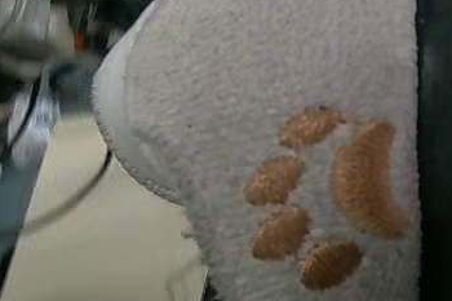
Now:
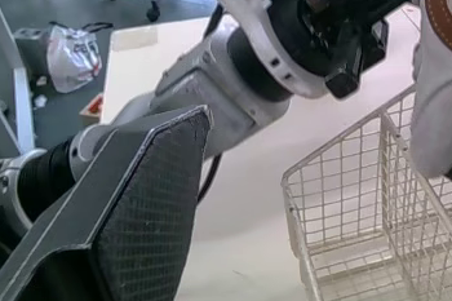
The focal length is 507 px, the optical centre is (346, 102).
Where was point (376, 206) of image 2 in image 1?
out of view
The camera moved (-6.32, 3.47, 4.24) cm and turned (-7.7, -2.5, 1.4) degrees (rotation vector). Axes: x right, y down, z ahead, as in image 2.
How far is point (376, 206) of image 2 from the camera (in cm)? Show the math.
Match in image 1: out of view, so can't triangulate
Depth ~ 40.4 cm
